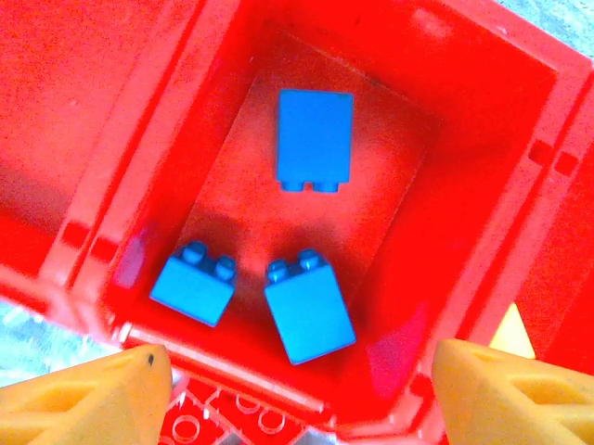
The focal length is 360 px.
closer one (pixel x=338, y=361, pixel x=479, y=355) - pixel x=479, y=355
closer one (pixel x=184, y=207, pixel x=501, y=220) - pixel x=501, y=220
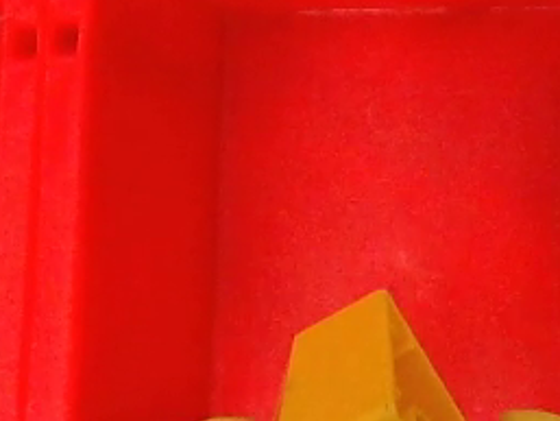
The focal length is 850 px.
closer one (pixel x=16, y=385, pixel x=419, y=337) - pixel x=16, y=385
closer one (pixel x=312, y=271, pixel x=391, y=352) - pixel x=391, y=352
